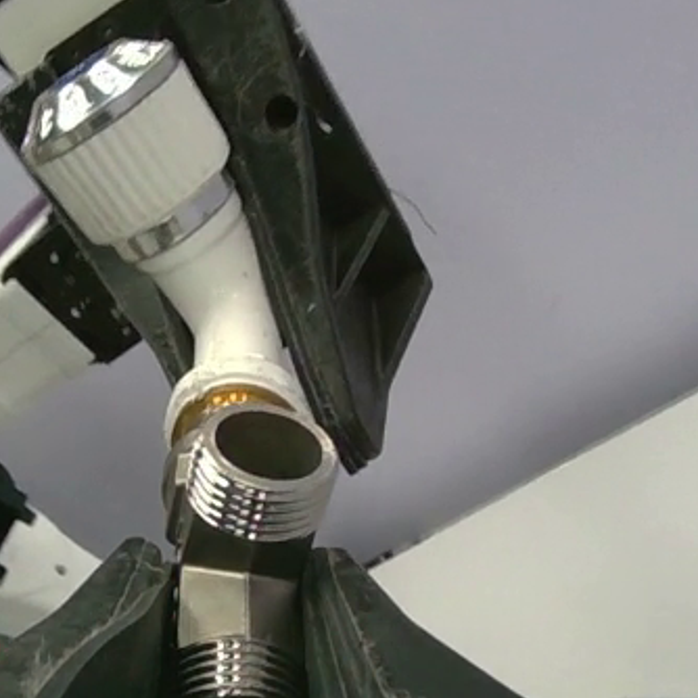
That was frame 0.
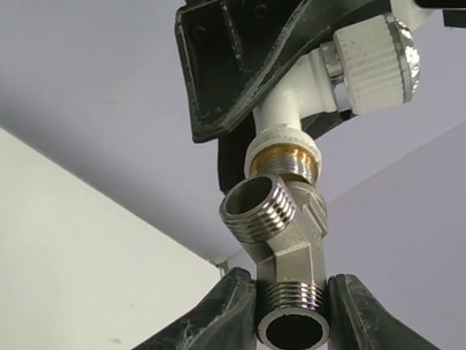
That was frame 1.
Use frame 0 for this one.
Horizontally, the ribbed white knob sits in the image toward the left.
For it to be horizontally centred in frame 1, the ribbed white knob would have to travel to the left.
